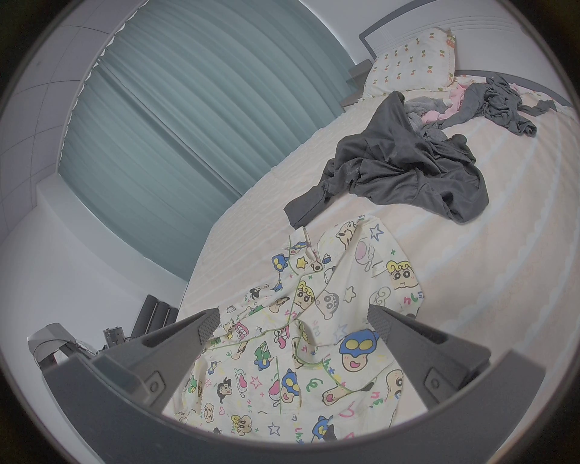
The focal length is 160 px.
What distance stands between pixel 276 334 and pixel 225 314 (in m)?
0.182

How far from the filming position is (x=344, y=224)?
255 millimetres

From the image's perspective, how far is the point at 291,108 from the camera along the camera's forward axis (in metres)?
1.131

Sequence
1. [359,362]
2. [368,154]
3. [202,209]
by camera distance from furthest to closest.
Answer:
[202,209]
[368,154]
[359,362]

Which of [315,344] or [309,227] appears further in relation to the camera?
[309,227]

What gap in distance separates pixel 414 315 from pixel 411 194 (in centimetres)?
18.9

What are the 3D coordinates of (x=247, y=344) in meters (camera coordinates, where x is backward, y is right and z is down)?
(-0.274, -0.087, 0.231)

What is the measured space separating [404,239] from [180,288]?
2659 mm

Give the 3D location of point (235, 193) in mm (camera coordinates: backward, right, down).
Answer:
(-1486, -541, -387)

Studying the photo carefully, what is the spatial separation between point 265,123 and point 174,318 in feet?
8.186

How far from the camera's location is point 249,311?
12.89 inches

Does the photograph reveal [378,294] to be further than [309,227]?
No

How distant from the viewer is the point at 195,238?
5.661 ft

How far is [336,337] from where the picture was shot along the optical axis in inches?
7.21

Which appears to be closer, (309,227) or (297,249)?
(297,249)

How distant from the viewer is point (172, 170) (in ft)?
4.082

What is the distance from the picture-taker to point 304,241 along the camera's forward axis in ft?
1.163

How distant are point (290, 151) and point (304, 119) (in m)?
0.320

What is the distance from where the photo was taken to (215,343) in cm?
32.9

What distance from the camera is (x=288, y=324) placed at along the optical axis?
249 mm

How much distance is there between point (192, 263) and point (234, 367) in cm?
211.2

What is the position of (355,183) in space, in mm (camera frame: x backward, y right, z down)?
(-311, 142, -104)

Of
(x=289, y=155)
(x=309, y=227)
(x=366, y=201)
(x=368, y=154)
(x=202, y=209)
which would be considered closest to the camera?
(x=368, y=154)
